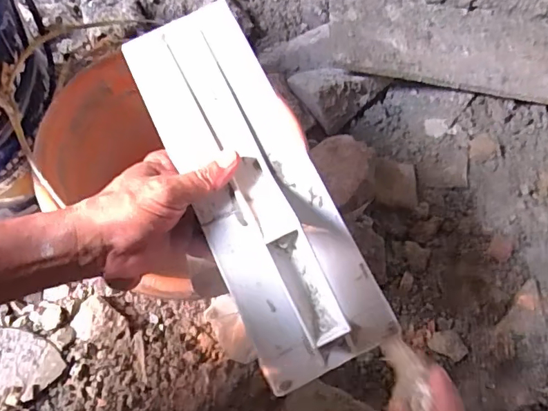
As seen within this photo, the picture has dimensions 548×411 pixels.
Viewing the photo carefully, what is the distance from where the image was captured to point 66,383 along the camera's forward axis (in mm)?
596

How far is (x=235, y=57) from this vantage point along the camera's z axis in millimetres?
363

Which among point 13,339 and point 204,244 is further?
point 13,339

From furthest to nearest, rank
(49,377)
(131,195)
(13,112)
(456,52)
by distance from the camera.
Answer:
(456,52) > (49,377) > (13,112) > (131,195)

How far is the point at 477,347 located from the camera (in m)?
0.643

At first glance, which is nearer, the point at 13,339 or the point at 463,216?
the point at 13,339

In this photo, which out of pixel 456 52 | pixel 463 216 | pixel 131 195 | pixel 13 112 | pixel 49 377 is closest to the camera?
pixel 131 195

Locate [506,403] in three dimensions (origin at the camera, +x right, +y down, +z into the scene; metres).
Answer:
(0.293, 0.249, 0.618)

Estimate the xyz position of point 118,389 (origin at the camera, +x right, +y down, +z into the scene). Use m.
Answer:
(-0.192, 0.227, 0.603)

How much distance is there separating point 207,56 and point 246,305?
0.639 ft

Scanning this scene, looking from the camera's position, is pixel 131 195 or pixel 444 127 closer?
pixel 131 195

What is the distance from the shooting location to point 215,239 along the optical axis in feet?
1.245

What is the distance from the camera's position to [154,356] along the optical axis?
624mm

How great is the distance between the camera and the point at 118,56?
0.514m

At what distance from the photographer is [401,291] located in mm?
674

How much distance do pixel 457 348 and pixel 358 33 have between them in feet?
1.662

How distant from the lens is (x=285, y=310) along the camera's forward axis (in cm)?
38.7

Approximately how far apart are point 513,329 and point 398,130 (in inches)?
13.91

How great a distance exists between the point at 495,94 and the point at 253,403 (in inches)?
23.82

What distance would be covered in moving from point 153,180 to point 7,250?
10.3 centimetres

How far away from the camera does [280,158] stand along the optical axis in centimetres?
38.2

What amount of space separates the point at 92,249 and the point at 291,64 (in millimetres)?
591

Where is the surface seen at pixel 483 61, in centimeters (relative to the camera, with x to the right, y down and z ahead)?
(35.0, -24.1, 81.3)
